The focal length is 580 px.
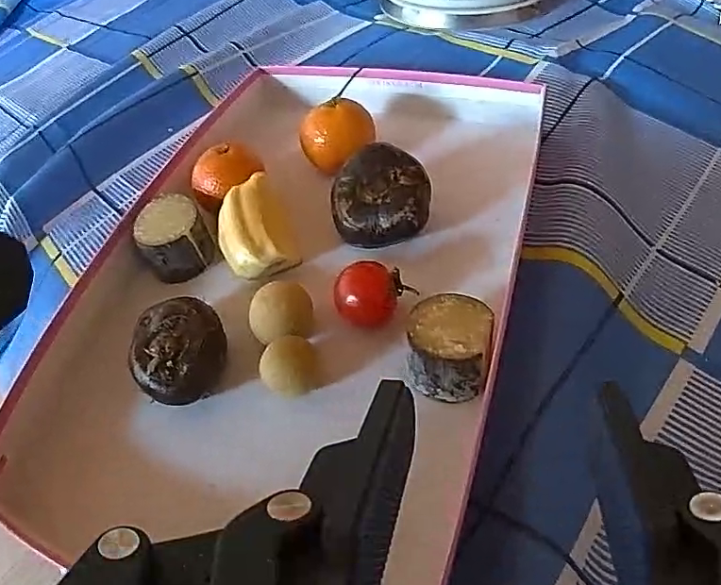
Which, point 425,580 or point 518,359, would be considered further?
point 518,359

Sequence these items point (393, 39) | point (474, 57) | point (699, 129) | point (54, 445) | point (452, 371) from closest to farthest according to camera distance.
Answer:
1. point (452, 371)
2. point (54, 445)
3. point (699, 129)
4. point (474, 57)
5. point (393, 39)

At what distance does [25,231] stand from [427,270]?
0.829 ft

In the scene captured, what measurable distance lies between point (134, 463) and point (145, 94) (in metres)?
0.267

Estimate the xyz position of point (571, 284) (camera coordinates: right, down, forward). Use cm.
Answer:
(8.6, -0.3, 22.8)

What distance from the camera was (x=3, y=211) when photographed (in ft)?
1.134

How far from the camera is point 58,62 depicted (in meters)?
0.523

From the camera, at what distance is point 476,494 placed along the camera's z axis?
181 millimetres

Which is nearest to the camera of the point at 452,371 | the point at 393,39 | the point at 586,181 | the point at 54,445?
the point at 452,371

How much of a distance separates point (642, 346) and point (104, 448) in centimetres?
23.0

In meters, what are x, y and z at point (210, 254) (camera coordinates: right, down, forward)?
(-0.074, -0.017, 0.280)

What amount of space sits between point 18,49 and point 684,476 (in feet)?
2.527

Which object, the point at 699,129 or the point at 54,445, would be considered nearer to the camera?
the point at 54,445

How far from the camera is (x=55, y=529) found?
200 millimetres

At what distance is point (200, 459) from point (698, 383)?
20.1 centimetres

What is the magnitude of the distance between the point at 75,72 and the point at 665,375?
555 mm

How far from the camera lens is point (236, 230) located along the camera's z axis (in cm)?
25.7

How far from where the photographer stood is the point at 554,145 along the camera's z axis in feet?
0.993

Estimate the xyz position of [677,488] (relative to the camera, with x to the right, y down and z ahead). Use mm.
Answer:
(47, 32, 76)

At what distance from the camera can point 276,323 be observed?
0.753 feet

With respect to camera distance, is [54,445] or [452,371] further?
[54,445]

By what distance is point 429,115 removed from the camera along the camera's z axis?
333 mm

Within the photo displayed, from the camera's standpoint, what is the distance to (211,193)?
0.279 m
